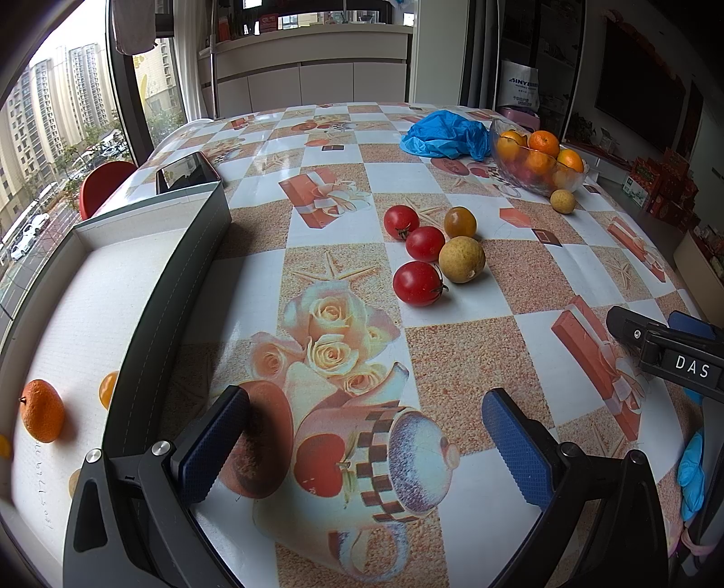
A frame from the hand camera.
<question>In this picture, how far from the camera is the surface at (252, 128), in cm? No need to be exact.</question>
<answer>39</answer>
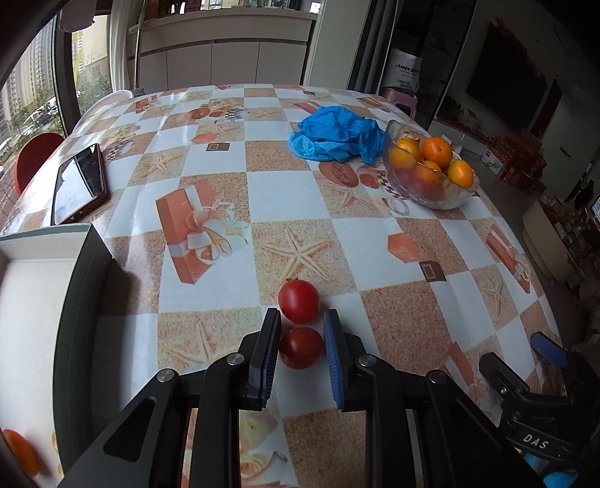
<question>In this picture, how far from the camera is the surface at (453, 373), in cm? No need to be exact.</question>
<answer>12</answer>
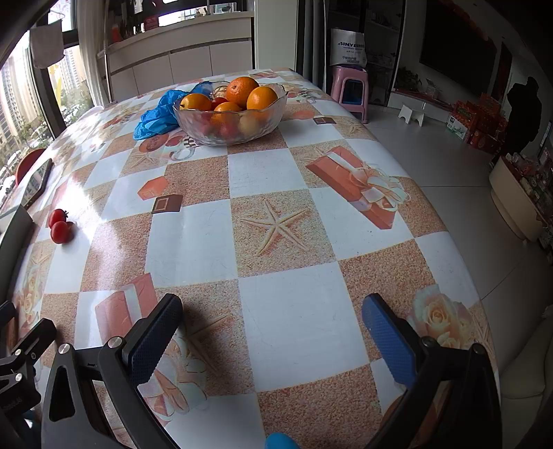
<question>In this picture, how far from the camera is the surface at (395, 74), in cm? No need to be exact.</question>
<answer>147</answer>
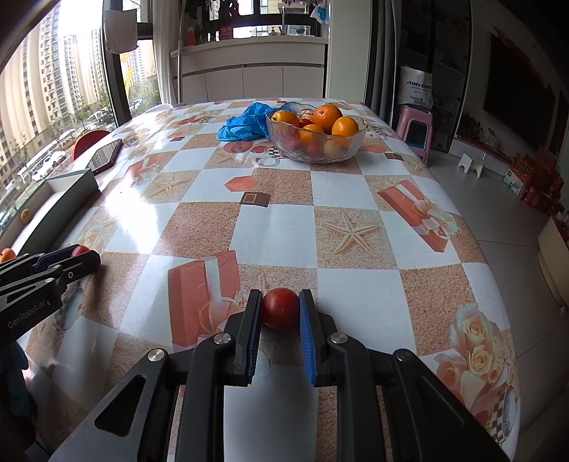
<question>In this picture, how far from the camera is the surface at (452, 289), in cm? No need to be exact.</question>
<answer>13</answer>
